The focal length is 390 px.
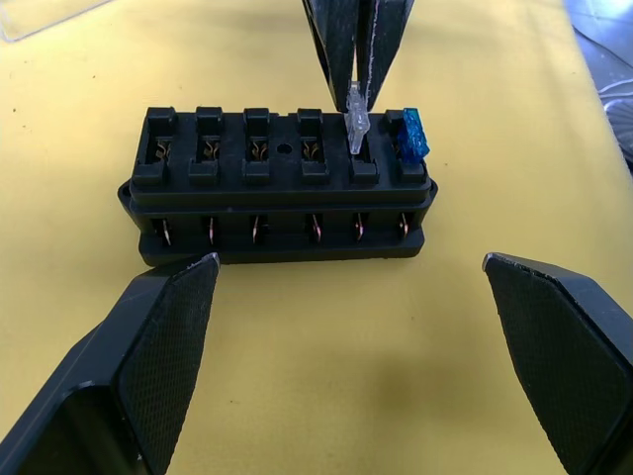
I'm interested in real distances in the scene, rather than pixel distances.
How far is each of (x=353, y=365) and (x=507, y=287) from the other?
51 millimetres

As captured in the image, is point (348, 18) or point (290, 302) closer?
point (348, 18)

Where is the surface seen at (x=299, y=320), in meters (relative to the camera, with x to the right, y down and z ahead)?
(-0.005, 0.027, 0.126)

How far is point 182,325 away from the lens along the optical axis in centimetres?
7.6

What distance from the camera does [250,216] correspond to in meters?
0.121

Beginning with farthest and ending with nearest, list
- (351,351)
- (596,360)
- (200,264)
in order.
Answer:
1. (351,351)
2. (200,264)
3. (596,360)

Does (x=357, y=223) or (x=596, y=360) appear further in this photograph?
(x=357, y=223)

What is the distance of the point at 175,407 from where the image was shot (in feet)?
0.240

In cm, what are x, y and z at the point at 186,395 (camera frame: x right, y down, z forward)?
(-2.6, 3.2, 7.8)

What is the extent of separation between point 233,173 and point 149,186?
24mm

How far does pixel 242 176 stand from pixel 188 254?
0.104 feet

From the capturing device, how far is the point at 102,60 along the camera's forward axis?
186 mm

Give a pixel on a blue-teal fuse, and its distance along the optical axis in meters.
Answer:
(413,136), 0.120 meters

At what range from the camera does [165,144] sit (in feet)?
0.415

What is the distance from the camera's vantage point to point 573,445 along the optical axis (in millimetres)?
68

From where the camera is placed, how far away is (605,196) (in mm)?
165

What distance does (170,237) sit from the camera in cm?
12.4

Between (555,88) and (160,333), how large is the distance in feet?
0.752

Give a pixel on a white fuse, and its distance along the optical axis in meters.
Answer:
[356,124], 0.115 meters
